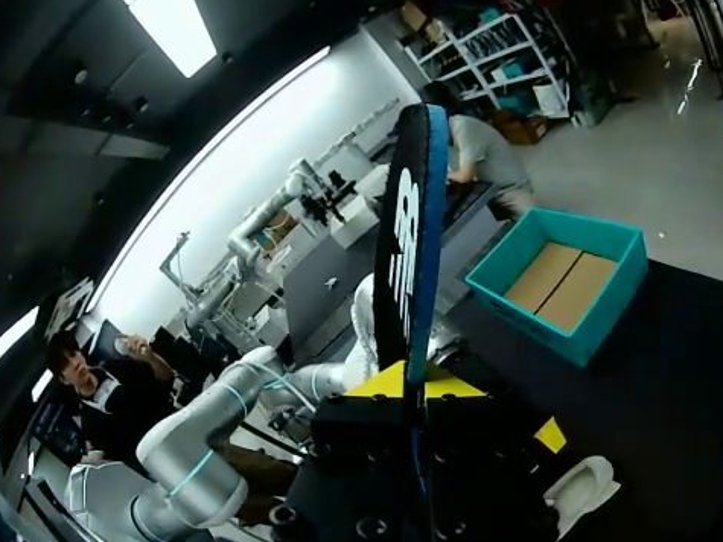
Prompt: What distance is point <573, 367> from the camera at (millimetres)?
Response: 558mm

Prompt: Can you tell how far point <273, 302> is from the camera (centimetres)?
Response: 424.6cm

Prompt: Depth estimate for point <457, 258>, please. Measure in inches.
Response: 57.1in

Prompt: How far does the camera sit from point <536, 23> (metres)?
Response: 2.083m

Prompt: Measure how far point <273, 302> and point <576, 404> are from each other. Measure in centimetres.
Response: 408.7cm

